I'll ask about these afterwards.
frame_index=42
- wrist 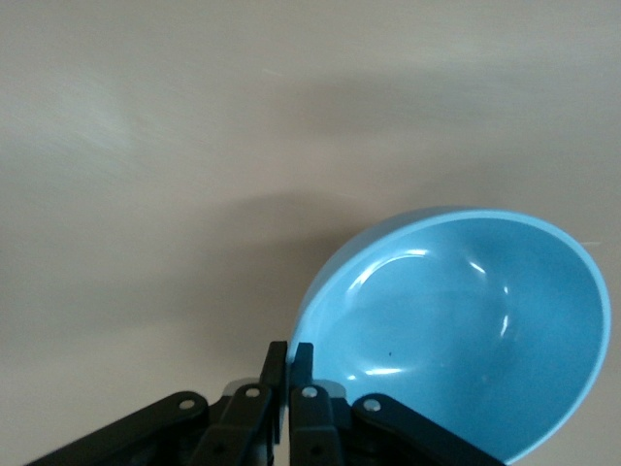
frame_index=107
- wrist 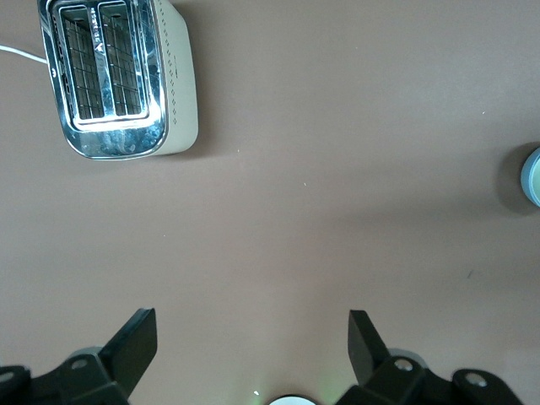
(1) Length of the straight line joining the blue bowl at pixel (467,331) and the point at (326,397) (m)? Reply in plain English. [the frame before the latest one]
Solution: Straight-line distance, the blue bowl at pixel (467,331) to the point at (326,397): 0.109 m.
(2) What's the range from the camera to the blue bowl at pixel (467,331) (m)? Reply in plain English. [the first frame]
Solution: From the lens, the blue bowl at pixel (467,331) is about 0.195 m away.
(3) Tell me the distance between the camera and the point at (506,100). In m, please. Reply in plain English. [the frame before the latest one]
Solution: Looking through the camera, the point at (506,100) is about 0.238 m away.
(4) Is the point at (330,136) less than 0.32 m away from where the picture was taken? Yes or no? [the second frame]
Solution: No.
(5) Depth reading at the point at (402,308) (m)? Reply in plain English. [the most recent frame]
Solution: The camera depth at the point at (402,308) is 0.665 m.
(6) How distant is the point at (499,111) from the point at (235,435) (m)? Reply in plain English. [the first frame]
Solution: Going straight from the point at (235,435) to the point at (499,111) covers 0.240 m.
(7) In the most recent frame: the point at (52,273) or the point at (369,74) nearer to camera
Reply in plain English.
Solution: The point at (52,273) and the point at (369,74) differ in depth, and the closer of them is the point at (369,74).
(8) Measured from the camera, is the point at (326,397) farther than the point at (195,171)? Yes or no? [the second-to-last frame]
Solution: No.
